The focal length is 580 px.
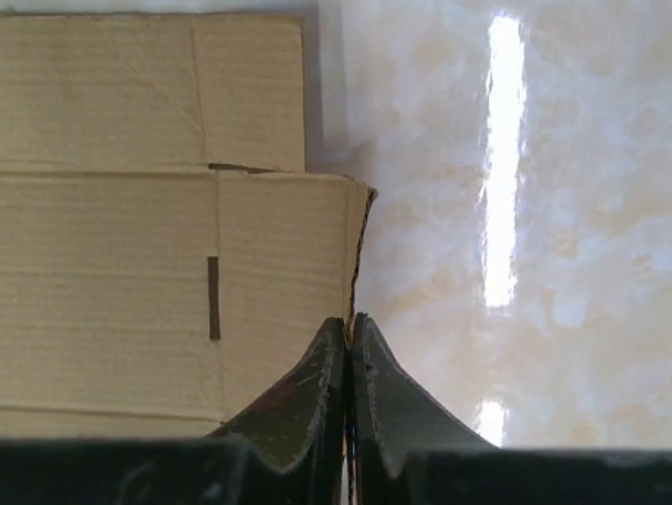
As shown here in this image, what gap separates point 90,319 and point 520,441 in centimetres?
18.2

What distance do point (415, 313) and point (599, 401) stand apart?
0.287 ft

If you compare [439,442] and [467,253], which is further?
[467,253]

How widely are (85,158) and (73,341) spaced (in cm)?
7.4

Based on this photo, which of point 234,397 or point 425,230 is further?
point 234,397

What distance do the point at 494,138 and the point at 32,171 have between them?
0.157 meters

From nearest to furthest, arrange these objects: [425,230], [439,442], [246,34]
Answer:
[439,442] → [246,34] → [425,230]

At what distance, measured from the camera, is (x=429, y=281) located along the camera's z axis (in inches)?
8.33

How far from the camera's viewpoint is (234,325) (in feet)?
0.703

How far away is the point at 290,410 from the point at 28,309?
0.575ft

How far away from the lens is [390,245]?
206 millimetres

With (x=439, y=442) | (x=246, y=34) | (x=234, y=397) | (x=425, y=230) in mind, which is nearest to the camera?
(x=439, y=442)

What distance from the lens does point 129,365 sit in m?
0.228

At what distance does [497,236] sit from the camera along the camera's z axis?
0.202 metres

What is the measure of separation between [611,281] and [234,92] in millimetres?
149

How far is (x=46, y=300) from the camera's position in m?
0.221

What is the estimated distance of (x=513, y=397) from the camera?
23.1 cm

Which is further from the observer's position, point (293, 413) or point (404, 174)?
point (404, 174)

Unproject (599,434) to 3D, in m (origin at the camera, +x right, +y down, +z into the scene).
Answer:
(0.112, 0.077, 0.236)

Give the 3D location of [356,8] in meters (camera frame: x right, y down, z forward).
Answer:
(0.006, -0.074, 0.174)

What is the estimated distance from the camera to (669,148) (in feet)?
0.603

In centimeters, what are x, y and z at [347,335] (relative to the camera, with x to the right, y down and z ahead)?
(0.3, 1.9, 13.0)

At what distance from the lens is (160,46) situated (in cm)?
18.0
